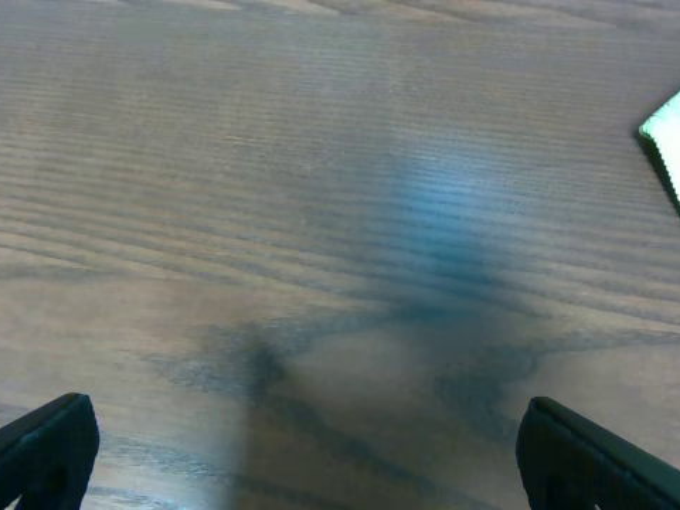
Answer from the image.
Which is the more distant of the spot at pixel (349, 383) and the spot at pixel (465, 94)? spot at pixel (465, 94)
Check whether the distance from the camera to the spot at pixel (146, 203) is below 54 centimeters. yep
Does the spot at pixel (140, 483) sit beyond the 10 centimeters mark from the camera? yep
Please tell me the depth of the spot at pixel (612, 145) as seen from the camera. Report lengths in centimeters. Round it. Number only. 24
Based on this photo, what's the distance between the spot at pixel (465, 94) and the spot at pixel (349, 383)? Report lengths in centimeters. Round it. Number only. 17
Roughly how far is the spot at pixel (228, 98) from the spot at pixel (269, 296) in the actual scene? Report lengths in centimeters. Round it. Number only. 12
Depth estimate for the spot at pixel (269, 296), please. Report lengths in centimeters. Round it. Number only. 20
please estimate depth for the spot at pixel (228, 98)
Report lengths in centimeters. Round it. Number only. 25
